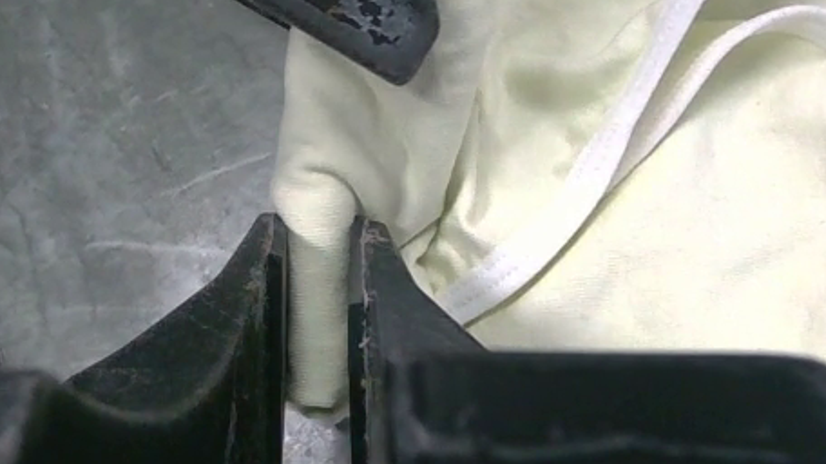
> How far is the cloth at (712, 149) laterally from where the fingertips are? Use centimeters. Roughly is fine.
Right by 7 cm.
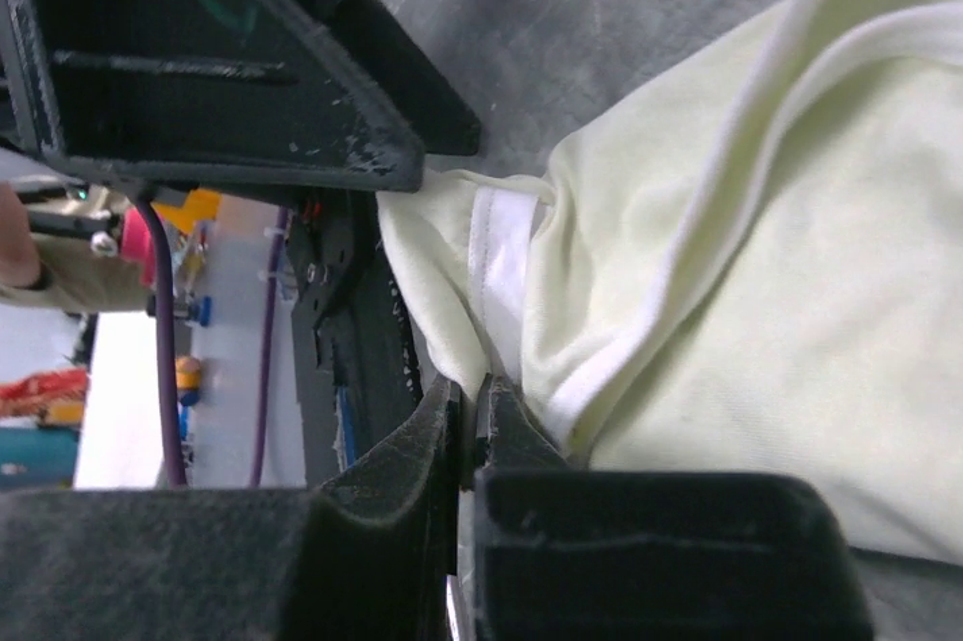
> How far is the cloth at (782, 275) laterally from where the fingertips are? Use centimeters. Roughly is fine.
Right by 5 cm.
